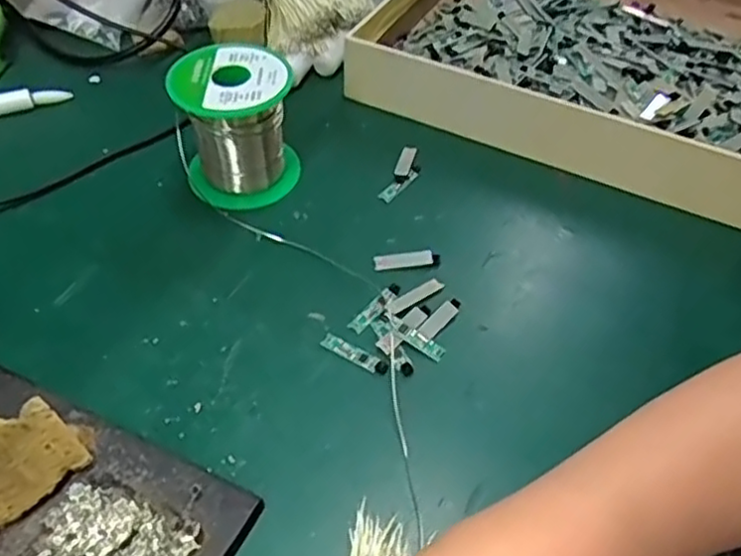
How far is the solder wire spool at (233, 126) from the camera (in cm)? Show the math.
Endpoints: (233, 42), (233, 211)
Real size: about 10.0 cm
Size in pixels = 211 - 42 = 169 px
Focal length: about 700 px
Depth = focal length * real size / size in pixels = 700 * 10.0 / 169 = 41.4 cm
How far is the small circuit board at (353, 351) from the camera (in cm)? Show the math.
Endpoints: (323, 339), (386, 371)
Real size: about 3.5 cm
Size in pixels = sqrt((386 - 323)^2 + (371 - 339)^2) = 71 px
Depth = focal length * real size / size in pixels = 700 * 3.5 / 71 = 34.5 cm
